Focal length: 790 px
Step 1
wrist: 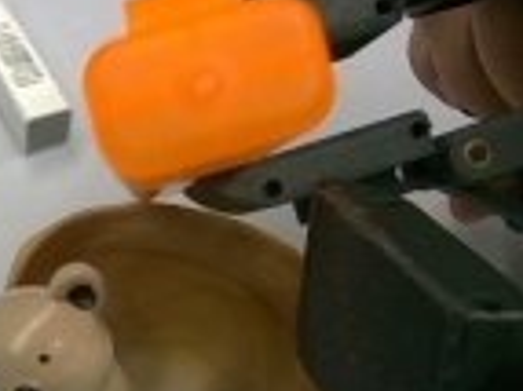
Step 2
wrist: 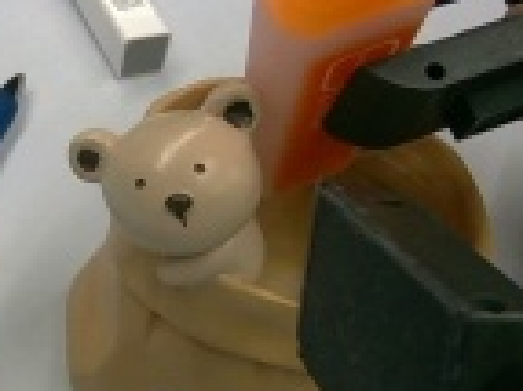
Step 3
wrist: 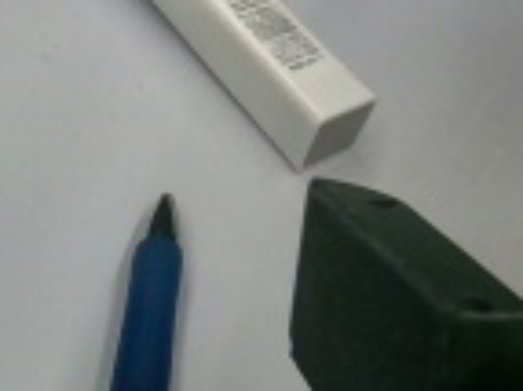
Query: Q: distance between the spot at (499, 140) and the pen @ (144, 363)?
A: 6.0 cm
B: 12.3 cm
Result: B
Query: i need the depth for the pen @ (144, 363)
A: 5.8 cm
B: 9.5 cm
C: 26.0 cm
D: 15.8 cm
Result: D
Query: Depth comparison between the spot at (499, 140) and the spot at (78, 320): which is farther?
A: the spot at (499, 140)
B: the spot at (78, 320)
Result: A
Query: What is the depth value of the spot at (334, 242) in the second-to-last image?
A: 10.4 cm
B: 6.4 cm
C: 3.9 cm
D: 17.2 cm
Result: A
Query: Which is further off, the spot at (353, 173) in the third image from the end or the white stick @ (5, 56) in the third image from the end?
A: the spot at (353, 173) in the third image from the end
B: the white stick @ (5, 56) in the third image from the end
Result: B
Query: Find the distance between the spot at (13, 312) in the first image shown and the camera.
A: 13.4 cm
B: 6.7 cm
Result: A
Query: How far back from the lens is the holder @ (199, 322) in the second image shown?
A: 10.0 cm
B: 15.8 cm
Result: B
